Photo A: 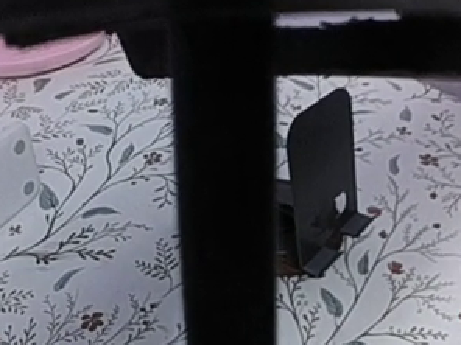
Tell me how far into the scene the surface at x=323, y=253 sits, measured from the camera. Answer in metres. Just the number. 0.326
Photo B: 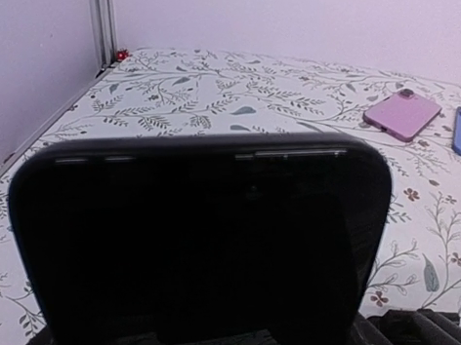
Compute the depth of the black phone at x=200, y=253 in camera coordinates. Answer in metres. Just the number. 0.061
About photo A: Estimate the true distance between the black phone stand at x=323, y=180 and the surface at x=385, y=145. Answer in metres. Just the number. 0.170
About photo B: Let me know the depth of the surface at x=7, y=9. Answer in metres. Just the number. 0.312
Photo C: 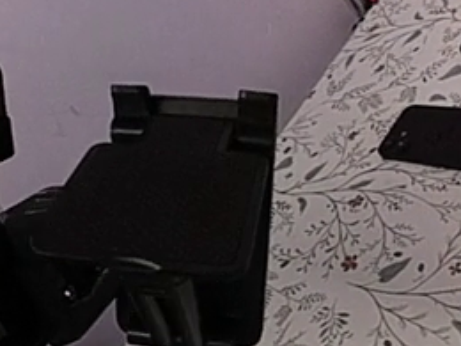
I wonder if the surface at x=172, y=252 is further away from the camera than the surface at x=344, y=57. No
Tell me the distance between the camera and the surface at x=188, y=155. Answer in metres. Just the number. 0.219
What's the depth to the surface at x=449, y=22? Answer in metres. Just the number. 0.691
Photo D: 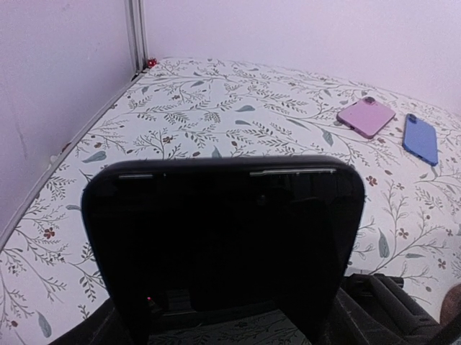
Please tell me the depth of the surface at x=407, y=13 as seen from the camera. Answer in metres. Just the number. 0.351
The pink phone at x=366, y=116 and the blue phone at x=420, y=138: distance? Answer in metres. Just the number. 0.114
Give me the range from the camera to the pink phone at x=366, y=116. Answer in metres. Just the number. 0.368
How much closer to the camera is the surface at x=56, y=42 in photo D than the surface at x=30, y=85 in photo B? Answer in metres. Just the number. 0.110
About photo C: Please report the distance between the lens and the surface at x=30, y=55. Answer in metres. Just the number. 0.665
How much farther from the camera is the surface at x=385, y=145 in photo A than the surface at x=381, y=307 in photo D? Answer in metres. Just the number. 0.330
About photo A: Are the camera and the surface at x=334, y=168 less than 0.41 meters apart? Yes
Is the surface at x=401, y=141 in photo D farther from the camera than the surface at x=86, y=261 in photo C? Yes
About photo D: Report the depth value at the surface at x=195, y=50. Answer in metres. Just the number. 0.516
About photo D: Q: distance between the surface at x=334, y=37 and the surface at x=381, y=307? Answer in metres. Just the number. 0.503
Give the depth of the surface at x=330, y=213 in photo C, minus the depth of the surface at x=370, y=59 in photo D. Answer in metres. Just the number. 0.152
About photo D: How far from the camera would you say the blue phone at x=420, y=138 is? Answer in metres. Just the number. 0.339
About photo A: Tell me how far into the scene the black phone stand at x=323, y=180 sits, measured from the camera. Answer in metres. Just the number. 0.310
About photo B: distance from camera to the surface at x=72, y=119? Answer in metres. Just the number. 0.361
